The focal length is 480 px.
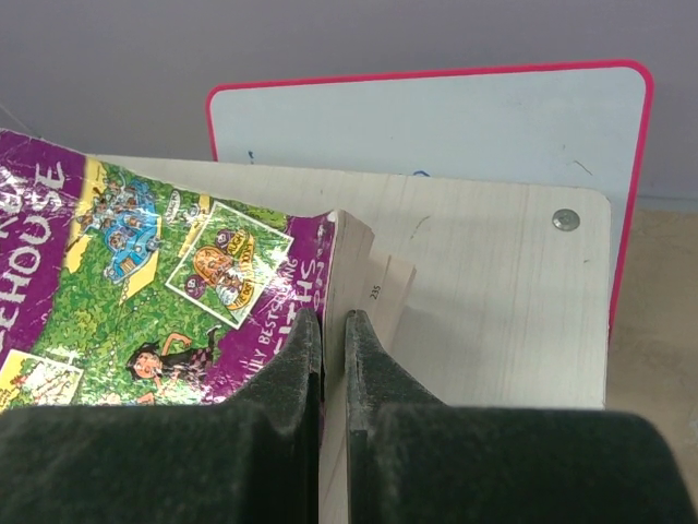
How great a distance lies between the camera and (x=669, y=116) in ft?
1.613

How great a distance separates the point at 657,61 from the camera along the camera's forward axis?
0.441 metres

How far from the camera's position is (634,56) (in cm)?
44.1

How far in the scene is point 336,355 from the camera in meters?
0.114

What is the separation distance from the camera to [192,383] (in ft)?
0.506

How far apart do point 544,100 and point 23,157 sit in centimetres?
38.0

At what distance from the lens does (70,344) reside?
6.72 inches

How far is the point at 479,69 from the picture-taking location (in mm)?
412

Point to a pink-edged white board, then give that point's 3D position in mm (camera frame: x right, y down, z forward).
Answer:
(437, 121), at (81, -128, 437)

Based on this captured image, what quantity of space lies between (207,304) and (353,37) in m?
0.416

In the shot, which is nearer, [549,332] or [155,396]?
[155,396]

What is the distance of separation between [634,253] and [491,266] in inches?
17.31

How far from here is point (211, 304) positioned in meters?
0.164

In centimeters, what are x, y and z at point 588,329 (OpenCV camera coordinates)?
(10.1, 2.8, 20.1)

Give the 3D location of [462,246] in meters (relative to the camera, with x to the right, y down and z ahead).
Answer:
(0.055, -0.008, 0.232)

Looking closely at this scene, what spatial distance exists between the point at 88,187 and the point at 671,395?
21.98 inches

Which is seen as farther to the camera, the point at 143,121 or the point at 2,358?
the point at 143,121

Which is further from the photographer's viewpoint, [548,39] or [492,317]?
[548,39]
